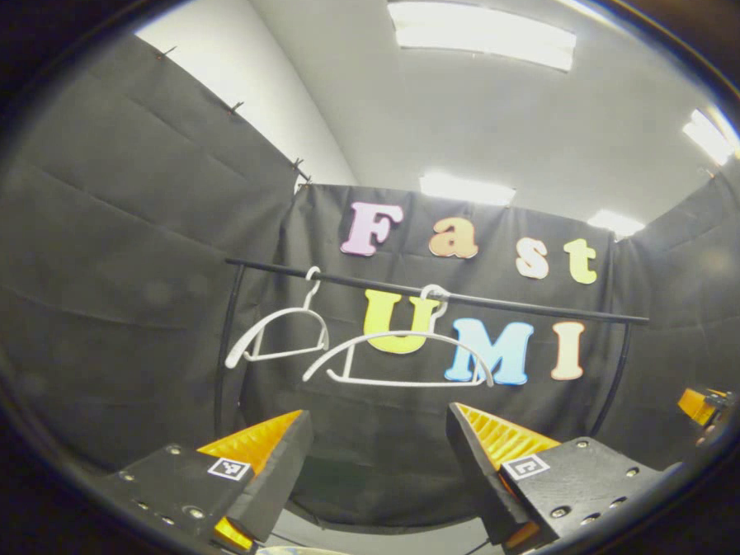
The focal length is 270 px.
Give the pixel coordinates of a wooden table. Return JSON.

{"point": null}

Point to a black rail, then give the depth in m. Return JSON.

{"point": [510, 304], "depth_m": 0.43}

